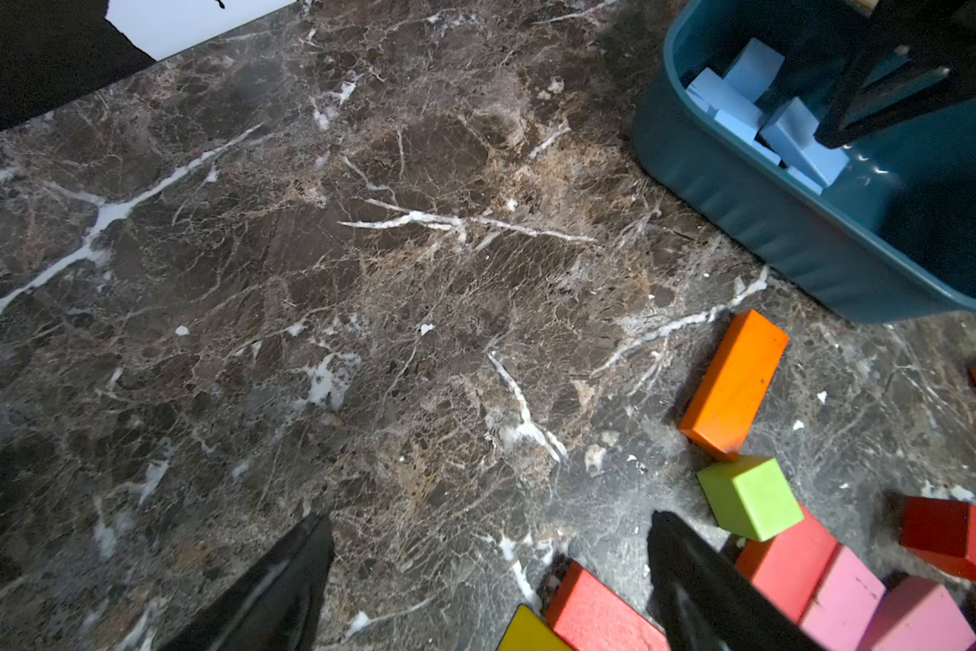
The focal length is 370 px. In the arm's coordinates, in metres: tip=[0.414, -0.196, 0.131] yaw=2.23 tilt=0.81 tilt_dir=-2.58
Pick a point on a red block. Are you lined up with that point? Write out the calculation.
Red block: at (593, 620)
Going straight down, the gripper lands at: (463, 491)
Error right in the picture ≈ 0.063 m
Error up in the picture ≈ -0.054 m
Picture right, in the arm's axes = (cos(yaw), sin(yaw)) = (cos(2.23), sin(2.23)) = (-0.612, 0.790)
Picture up, in the arm's axes = (-sin(yaw), cos(yaw)) = (-0.790, -0.612)
Move = error right × picture right + error up × picture up = 0.063 × (-0.612, 0.790) + (-0.054) × (-0.790, -0.612) = (0.004, 0.083) m
Goal = tip + move = (0.414, -0.196) + (0.004, 0.083) = (0.418, -0.113) m
Length of the move = √(0.004² + 0.083²) = 0.083 m
Lined up (within 0.02 m)? 0.083 ≥ 0.02, so no
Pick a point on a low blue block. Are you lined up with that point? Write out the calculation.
Low blue block: at (758, 62)
Going straight down, the gripper lands at: (463, 491)
Error right in the picture ≈ 0.213 m
Error up in the picture ≈ 0.275 m
Picture right, in the arm's axes = (cos(yaw), sin(yaw)) = (cos(2.23), sin(2.23)) = (-0.612, 0.790)
Picture up, in the arm's axes = (-sin(yaw), cos(yaw)) = (-0.790, -0.612)
Move = error right × picture right + error up × picture up = 0.213 × (-0.612, 0.790) + 0.275 × (-0.790, -0.612) = (-0.348, 0.000) m
Goal = tip + move = (0.414, -0.196) + (-0.348, 0.000) = (0.066, -0.196) m
Length of the move = √((-0.348)² + 0.000²) = 0.348 m
Lined up (within 0.02 m)? 0.348 ≥ 0.02, so no
